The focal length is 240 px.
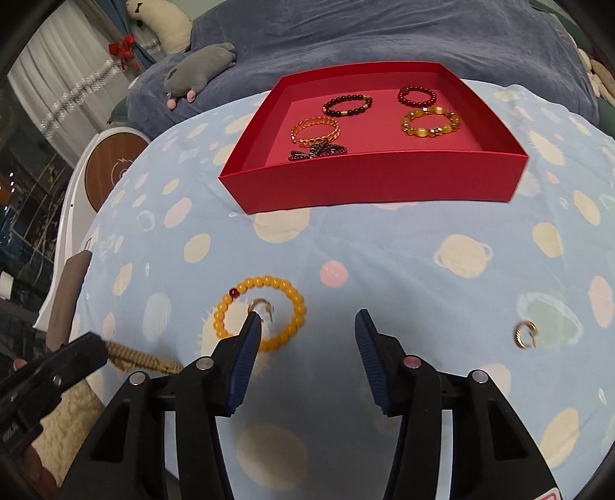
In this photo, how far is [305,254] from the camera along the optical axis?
0.173 metres

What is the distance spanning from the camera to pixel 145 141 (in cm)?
89.2

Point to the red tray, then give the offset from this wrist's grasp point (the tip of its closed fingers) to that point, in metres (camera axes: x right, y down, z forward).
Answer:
[368, 180], offset (0.041, -0.092, 0.028)

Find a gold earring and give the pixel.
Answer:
[526,334]

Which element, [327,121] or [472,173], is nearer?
[472,173]

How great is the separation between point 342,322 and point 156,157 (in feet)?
1.656

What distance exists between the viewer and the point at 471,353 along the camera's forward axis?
107mm

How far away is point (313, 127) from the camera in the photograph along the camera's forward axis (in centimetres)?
25.8

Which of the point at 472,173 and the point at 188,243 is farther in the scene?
the point at 188,243

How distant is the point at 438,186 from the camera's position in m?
0.149

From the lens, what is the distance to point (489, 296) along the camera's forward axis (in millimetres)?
118

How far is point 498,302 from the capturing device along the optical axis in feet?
0.373

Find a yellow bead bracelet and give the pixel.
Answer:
[286,287]

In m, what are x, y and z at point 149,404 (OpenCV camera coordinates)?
(-0.053, 0.048, 0.054)

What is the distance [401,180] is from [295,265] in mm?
98

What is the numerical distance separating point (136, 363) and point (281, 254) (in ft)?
0.430

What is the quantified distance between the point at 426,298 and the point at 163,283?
0.227 m

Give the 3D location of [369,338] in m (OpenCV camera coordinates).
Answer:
(0.026, 0.033, 0.094)

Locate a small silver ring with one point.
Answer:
[263, 305]

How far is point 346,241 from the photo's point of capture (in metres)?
0.169

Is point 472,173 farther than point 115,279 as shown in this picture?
No
